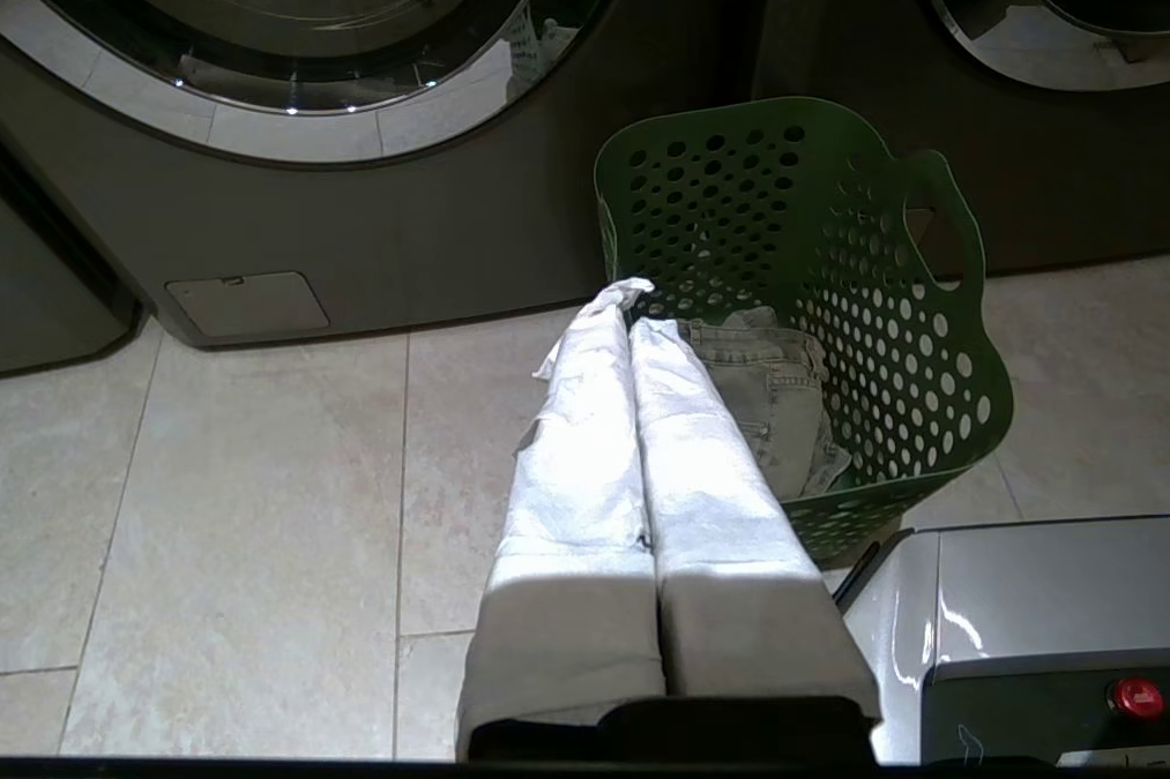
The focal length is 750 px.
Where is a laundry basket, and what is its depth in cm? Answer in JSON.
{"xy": [759, 192], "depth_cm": 79.9}
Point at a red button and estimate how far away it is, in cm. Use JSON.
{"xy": [1134, 690], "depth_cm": 47.5}
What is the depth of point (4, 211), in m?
0.784
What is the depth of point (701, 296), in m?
0.918
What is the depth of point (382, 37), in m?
0.639
